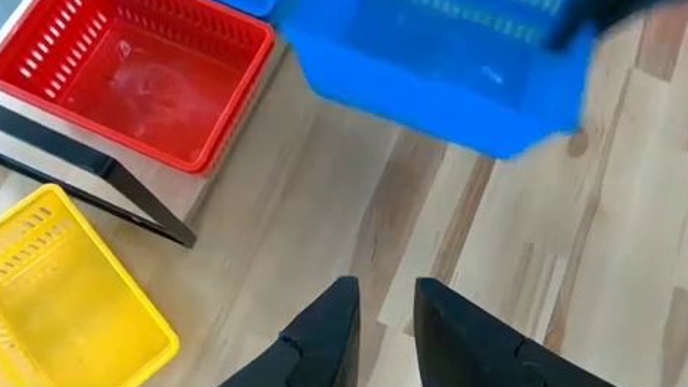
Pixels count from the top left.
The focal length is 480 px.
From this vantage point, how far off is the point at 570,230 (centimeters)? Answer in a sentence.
In this image, the depth of the point at 570,230 is roughly 41.6 centimeters.

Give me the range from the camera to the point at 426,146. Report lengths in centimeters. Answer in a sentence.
The camera is separated from the point at 426,146 by 43.1 centimeters.

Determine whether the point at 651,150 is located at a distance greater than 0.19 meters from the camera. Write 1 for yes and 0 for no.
1

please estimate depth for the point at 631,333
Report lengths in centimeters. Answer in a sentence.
The point at 631,333 has a depth from the camera of 39.3 centimeters.

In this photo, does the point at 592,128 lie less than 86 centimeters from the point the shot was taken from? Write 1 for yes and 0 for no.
1

